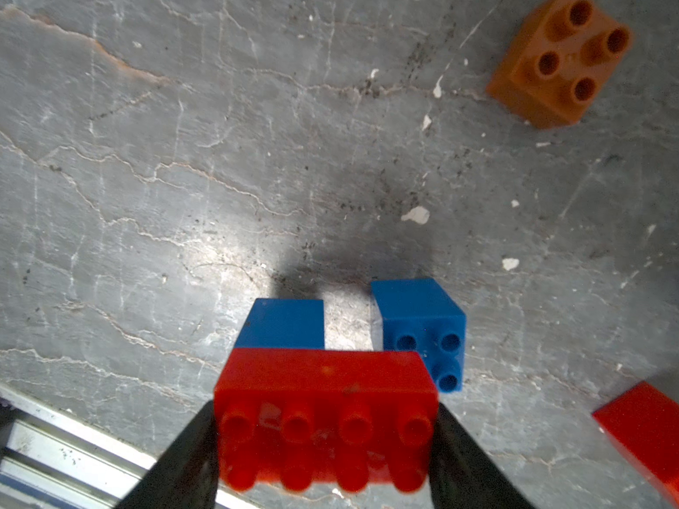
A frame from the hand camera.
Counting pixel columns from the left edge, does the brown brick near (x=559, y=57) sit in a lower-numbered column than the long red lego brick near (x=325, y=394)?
no
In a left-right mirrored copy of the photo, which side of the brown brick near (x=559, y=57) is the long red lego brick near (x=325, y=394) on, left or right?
right
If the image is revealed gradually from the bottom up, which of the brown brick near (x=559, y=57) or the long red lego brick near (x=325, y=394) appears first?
the long red lego brick
